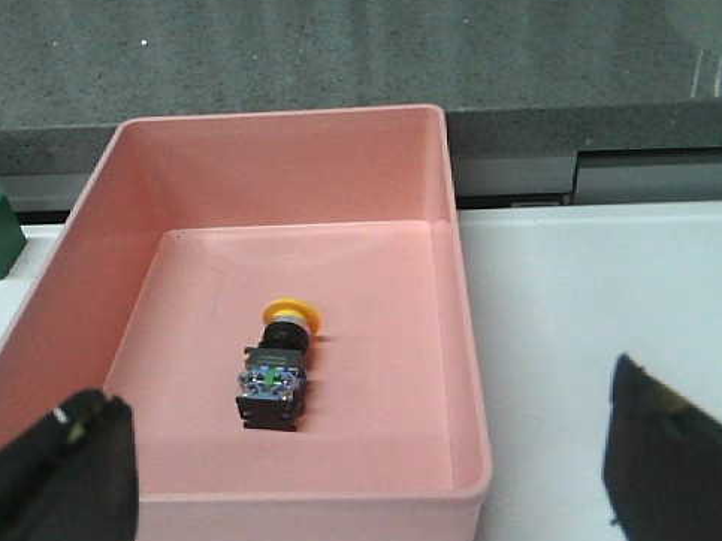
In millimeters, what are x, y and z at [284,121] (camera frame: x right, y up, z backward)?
(-56, 109, -535)

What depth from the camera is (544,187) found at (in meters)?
0.598

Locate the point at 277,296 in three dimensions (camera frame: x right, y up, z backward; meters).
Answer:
(-0.061, -0.019, -0.534)

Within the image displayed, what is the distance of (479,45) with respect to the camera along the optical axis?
61.8 cm

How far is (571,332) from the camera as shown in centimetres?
49.4

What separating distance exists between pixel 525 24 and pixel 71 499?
626 millimetres

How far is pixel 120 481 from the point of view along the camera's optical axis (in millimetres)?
114

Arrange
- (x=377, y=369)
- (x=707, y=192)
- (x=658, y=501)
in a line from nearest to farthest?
(x=658, y=501) < (x=377, y=369) < (x=707, y=192)

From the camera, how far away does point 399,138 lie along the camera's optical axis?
1.775 feet

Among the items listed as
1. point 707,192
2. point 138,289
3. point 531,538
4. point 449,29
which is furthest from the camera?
point 449,29

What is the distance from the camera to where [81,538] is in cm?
10.1

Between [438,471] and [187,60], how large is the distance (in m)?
0.415

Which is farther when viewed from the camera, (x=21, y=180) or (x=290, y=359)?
(x=21, y=180)

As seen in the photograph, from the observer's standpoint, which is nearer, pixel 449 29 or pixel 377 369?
pixel 377 369

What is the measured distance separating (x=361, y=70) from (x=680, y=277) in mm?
291

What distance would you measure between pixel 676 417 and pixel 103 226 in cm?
44.8

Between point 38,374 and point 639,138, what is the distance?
0.436 metres

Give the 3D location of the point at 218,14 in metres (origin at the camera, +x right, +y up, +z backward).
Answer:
(-0.139, 0.251, -0.711)

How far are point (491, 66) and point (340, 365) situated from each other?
10.88 inches

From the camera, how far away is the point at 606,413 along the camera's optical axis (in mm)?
445

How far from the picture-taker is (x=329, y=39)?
0.650 meters

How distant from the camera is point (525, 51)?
60.5 centimetres

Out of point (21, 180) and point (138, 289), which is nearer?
point (138, 289)
